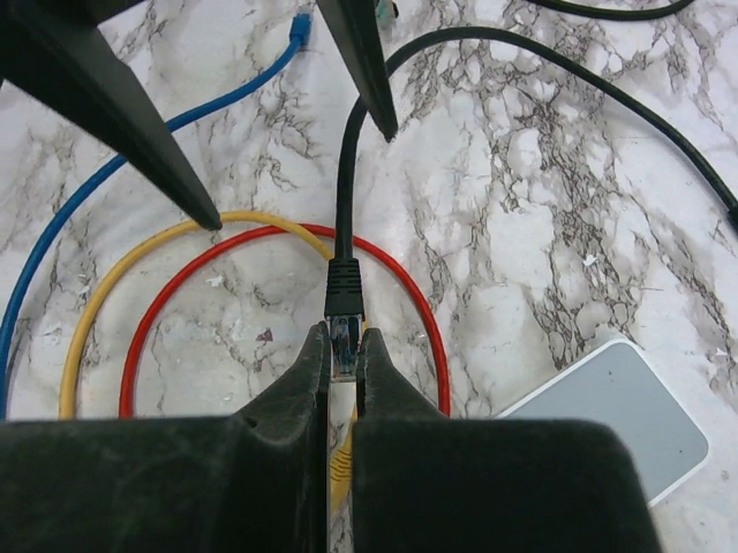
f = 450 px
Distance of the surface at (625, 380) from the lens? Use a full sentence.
The range from the camera to the surface at (625, 380) is 224 millimetres.
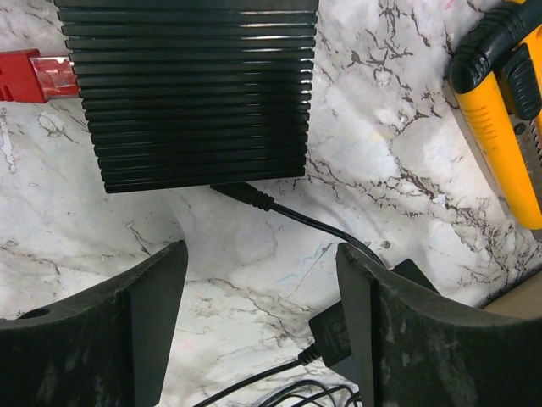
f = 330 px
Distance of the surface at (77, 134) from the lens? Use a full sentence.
The range from the camera to the surface at (77, 134) is 117 millimetres.
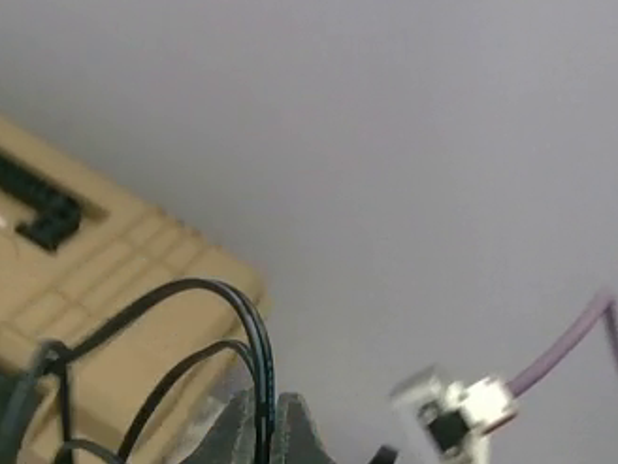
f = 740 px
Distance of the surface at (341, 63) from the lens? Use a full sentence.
The range from the camera to the surface at (341, 63) is 621 millimetres.
